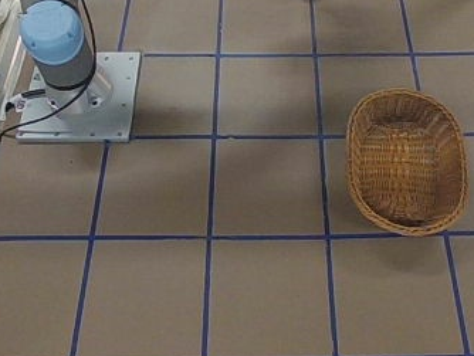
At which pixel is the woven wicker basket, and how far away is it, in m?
(408, 162), 1.124 m
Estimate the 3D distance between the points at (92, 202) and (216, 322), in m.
0.37
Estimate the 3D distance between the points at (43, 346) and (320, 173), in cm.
63.6
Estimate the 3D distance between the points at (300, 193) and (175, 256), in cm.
28.9
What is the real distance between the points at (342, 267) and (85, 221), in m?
0.53
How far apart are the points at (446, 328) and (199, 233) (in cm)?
50.7
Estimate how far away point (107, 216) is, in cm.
108.7
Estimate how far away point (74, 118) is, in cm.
118.4
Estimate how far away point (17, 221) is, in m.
1.08
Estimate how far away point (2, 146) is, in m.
1.17
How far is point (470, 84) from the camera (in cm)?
125.2
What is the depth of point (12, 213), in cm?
108.9
